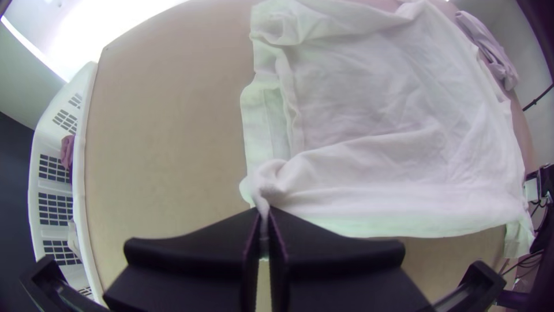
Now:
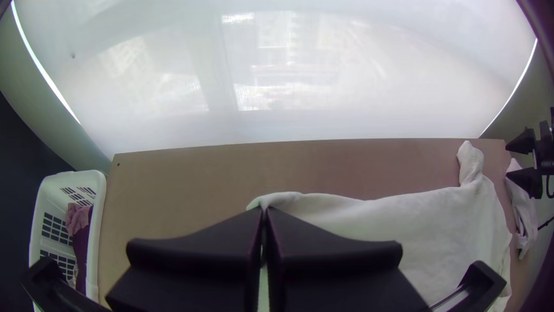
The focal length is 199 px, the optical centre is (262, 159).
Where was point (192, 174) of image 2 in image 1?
[167, 19]
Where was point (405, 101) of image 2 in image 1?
out of view
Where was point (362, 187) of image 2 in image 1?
out of view
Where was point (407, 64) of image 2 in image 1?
out of view
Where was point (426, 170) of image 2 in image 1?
out of view
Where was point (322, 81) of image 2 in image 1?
out of view
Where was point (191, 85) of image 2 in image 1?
out of view
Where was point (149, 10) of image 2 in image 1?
out of view
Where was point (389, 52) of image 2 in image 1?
out of view
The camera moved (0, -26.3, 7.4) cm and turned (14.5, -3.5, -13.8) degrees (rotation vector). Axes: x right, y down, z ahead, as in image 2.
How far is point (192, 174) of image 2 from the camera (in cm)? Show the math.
Match in image 1: (167, 19)
Lens distortion: too large to triangulate
Depth: about 30.1 cm
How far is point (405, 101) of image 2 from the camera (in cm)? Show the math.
Match in image 1: out of view, so can't triangulate
Depth: about 47.1 cm
